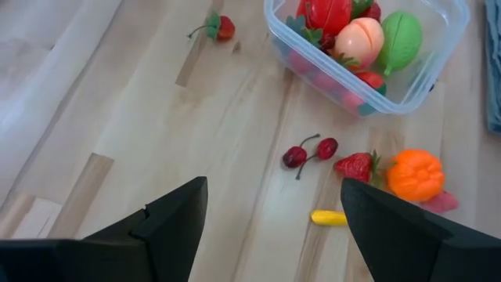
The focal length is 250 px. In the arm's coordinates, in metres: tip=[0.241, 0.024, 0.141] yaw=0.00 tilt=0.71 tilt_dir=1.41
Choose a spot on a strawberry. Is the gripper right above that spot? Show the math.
Strawberry: at (356, 166)
Going straight down, the gripper lands at: (244, 214)
Offset right in the picture ~ 0.107 m
Offset up in the picture ~ 0.043 m
Picture right, in the arm's axes = (cos(yaw), sin(yaw)) = (cos(0.00), sin(0.00)) = (1.000, 0.000)
Picture up, in the arm's axes = (-sin(yaw), cos(yaw)) = (0.000, 1.000)
Move = offset right * picture right + offset up * picture up = 0.107 * (1.000, 0.000) + 0.043 * (0.000, 1.000) = (0.107, 0.043) m
New position = tip + move = (0.241, 0.024) + (0.107, 0.043) = (0.348, 0.067) m
Length of the move = sqrt(0.107**2 + 0.043**2) = 0.115 m
Lined up (within 0.02 m)? 0.115 >= 0.02, so no
